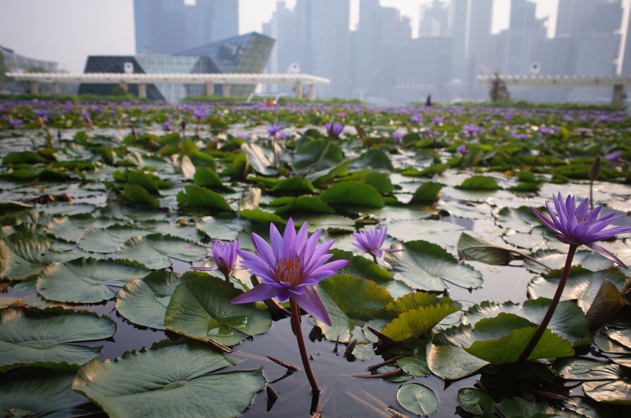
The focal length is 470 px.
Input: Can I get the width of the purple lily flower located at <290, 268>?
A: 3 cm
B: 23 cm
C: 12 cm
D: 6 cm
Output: C
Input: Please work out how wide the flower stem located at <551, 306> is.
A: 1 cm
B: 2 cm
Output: A
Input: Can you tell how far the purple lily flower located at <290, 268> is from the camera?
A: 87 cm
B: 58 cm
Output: B
